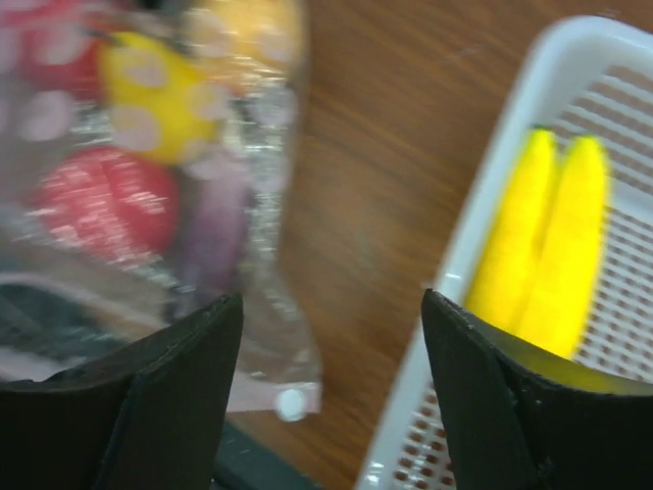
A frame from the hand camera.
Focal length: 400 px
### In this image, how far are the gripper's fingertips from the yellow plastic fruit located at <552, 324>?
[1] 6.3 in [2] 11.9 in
[1]

